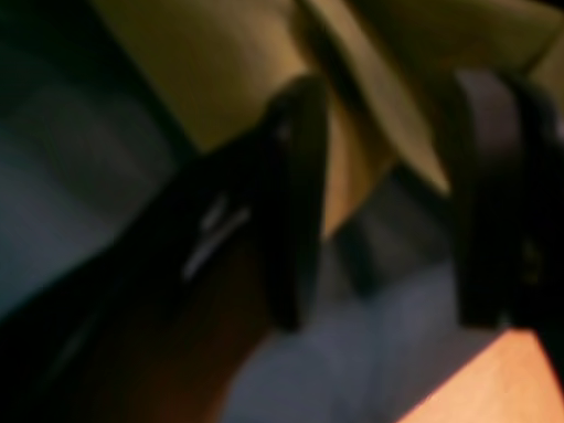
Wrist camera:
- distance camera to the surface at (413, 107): 6.4 inches
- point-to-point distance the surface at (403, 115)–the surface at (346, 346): 2.8 inches
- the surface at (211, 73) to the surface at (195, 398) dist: 3.2 inches
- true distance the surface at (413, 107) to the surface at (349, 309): 2.5 inches
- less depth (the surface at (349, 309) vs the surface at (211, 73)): the surface at (211, 73)
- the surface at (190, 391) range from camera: 3.2 inches
